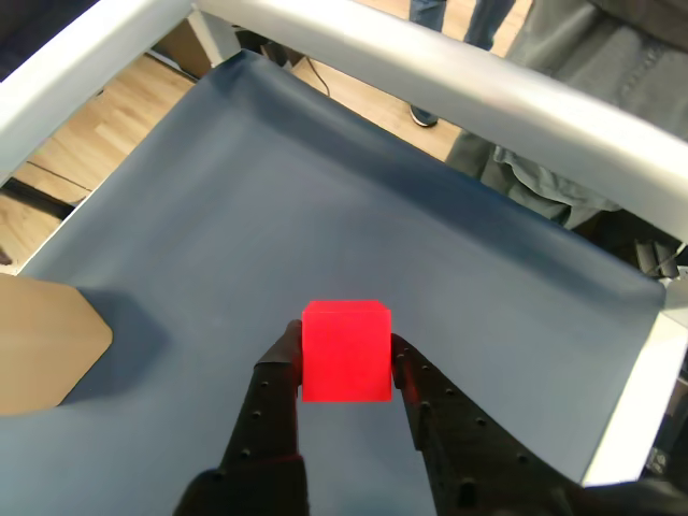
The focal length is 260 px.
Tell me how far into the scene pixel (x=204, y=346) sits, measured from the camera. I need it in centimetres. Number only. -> 20.2
